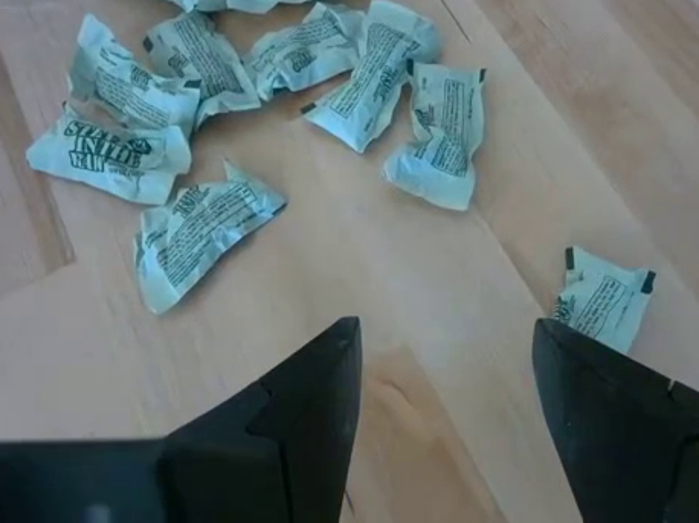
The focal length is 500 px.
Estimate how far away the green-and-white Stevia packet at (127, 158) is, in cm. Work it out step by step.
Real size ≈ 5.6 cm
Edges: (36, 142), (188, 170)
Size in pixels = √((188 − 36)² + (170 − 142)²) = 155 px
Depth = focal length × real size / size in pixels = 500 × 5.6 / 155 = 18.1 cm
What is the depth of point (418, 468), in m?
0.15
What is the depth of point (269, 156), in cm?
17.8
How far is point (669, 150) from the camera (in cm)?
17.7
